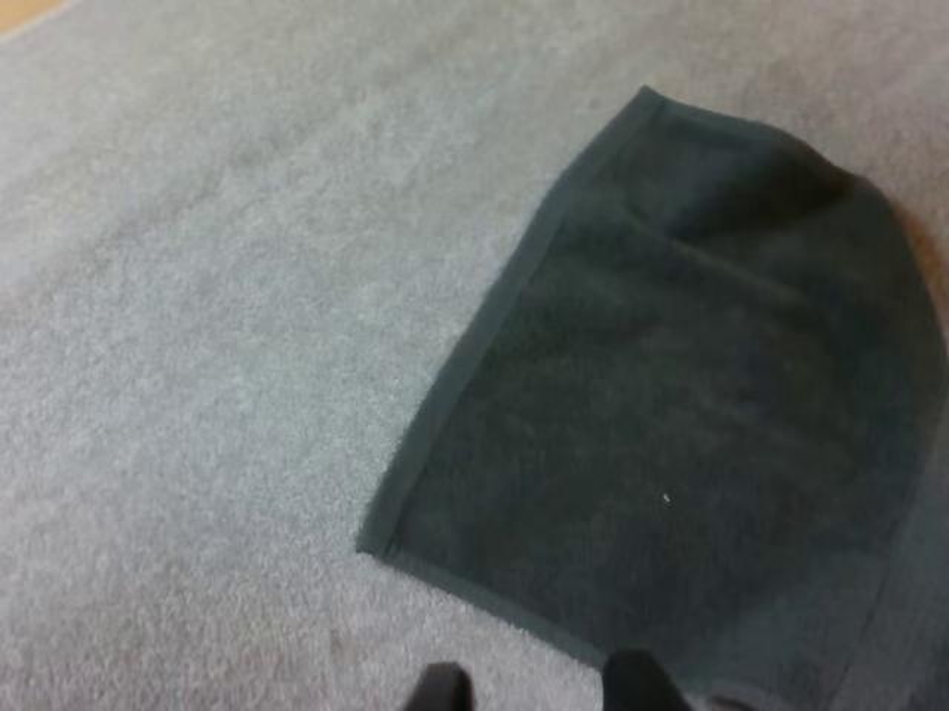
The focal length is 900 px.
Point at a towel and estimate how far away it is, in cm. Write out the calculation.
Position in the image: (697, 402)
Opposite edges: (487, 298), (910, 509)
Size in pixels = sqrt((910 - 487)^2 + (509 - 298)^2) = 473 px
Actual size: about 18.8 cm
Distance = focal length * actual size / size in pixels = 900 * 18.8 / 473 = 35.8 cm
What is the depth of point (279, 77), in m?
0.385
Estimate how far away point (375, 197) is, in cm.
37.8
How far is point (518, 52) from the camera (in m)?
0.416
